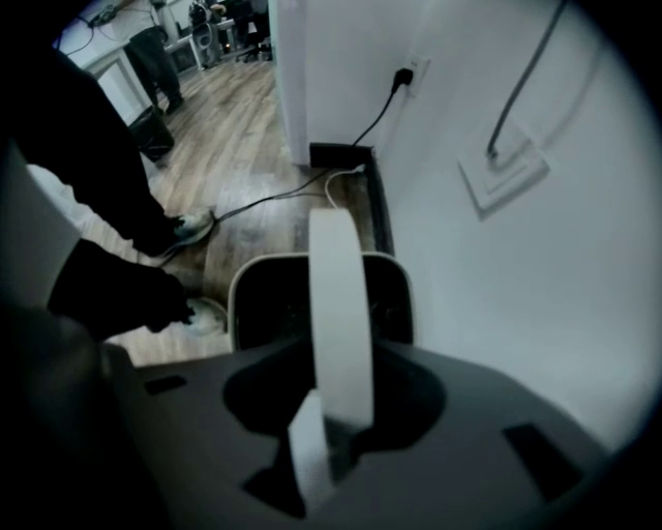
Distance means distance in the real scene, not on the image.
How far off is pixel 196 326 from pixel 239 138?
0.78 meters

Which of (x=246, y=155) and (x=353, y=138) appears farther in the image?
(x=246, y=155)

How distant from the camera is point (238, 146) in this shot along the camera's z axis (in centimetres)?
52.4

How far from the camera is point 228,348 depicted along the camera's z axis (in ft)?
1.20

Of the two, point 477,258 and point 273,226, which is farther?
point 273,226

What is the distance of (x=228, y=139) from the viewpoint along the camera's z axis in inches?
21.10

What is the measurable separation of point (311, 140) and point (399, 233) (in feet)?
1.30

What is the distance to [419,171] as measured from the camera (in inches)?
9.52

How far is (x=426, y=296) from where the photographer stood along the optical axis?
242mm

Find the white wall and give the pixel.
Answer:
[498, 259]

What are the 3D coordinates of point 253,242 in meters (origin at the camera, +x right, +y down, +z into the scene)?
(-0.233, -0.063, 0.433)

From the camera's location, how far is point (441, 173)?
0.620 feet

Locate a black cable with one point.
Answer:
(280, 196)

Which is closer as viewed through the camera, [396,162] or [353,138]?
[396,162]

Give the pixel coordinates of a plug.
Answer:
(404, 76)

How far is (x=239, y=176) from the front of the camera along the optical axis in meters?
0.48

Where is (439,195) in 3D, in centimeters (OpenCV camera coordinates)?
(16.4, -10.6, 20.1)

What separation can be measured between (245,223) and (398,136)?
48.6cm

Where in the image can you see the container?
(272, 301)

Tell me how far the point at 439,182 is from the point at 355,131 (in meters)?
0.34

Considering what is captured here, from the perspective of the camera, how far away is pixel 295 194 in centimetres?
48.1
